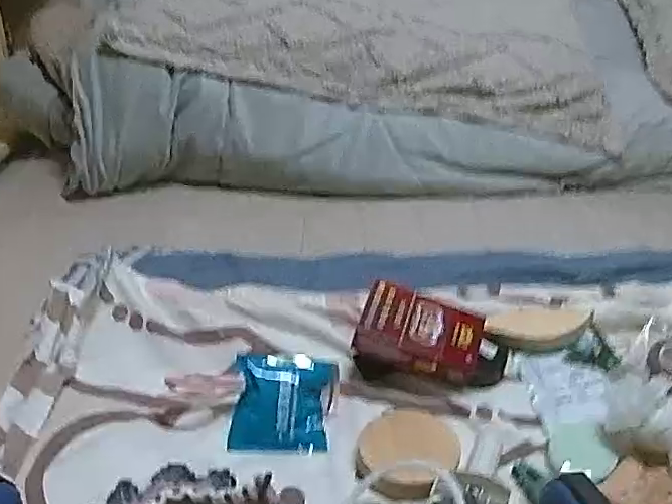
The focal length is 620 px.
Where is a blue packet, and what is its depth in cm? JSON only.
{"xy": [280, 403], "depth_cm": 39.6}
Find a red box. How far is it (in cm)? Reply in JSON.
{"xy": [417, 329], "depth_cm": 42.8}
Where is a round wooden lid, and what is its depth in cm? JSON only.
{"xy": [407, 444], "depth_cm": 38.2}
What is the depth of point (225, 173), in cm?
74.5
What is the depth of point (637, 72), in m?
0.79
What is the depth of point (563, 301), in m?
0.47
